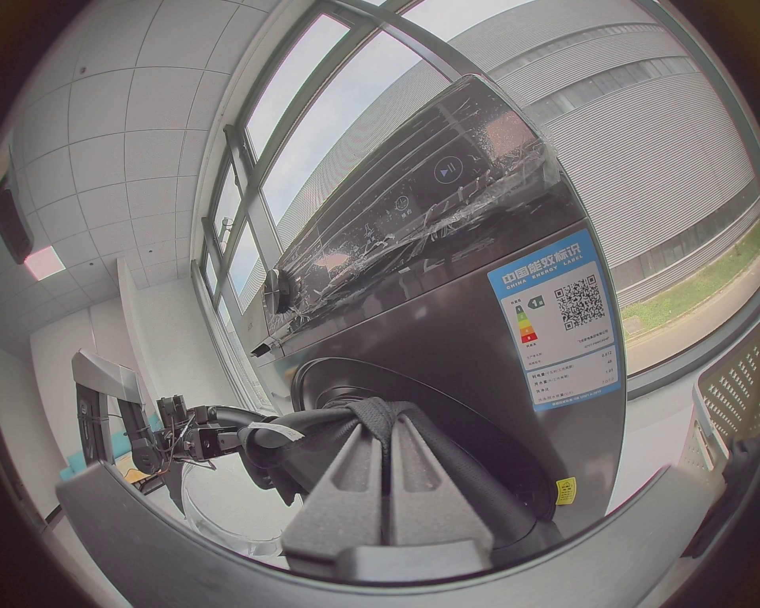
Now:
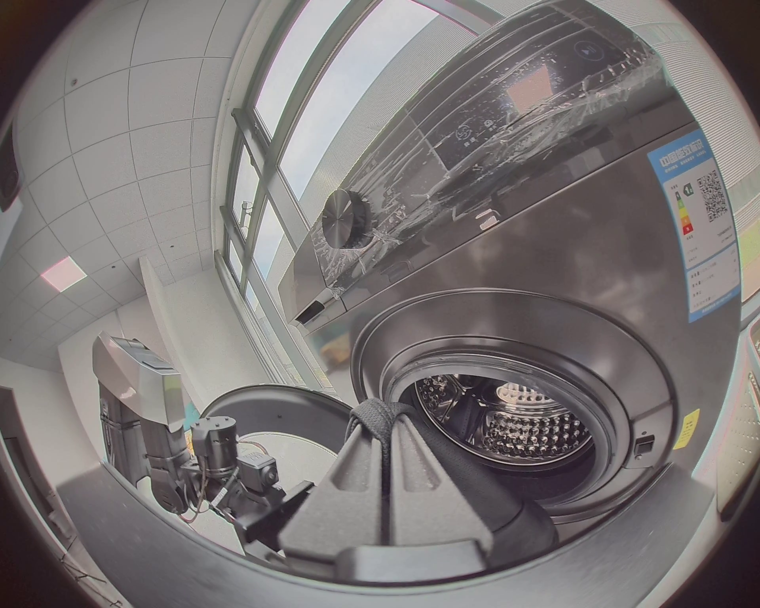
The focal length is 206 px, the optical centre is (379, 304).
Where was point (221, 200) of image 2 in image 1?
[204, 211]
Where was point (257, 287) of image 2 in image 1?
[230, 302]
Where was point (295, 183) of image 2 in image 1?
[274, 208]
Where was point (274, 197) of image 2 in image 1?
[253, 220]
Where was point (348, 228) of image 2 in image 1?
[277, 301]
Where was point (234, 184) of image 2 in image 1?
[218, 198]
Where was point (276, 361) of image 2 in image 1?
[243, 378]
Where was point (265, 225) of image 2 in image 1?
[242, 243]
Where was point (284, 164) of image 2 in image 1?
[266, 188]
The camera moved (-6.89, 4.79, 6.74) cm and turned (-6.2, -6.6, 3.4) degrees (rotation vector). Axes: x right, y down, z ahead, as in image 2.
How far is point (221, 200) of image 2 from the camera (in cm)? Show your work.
Match in image 1: (204, 211)
Lens distortion: too large to triangulate
Estimated depth ≈ 217.2 cm
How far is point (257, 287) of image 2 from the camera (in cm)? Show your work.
Match in image 1: (230, 302)
Lens distortion: too large to triangulate
Estimated depth ≈ 247.5 cm
